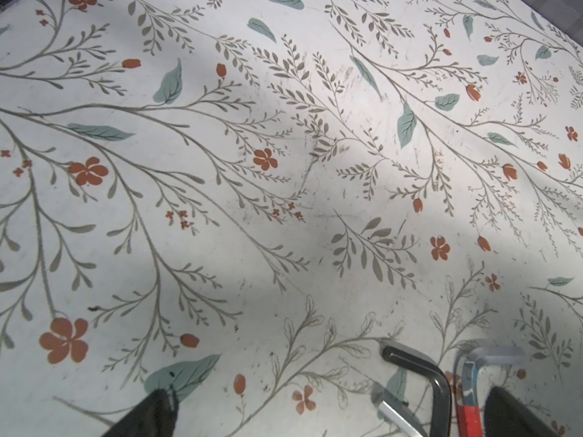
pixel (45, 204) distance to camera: 0.166 m
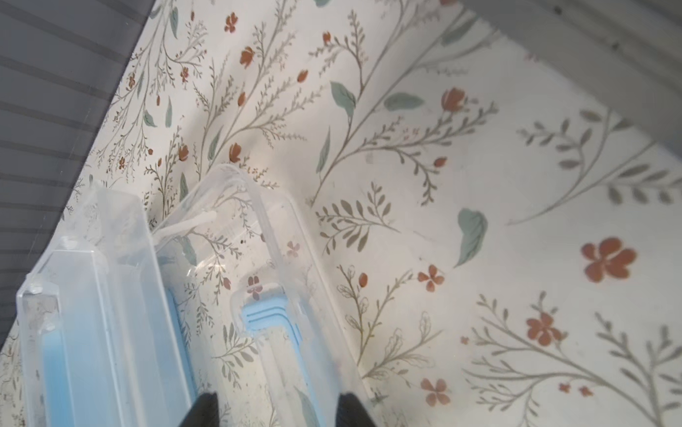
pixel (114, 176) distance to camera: 0.370 m
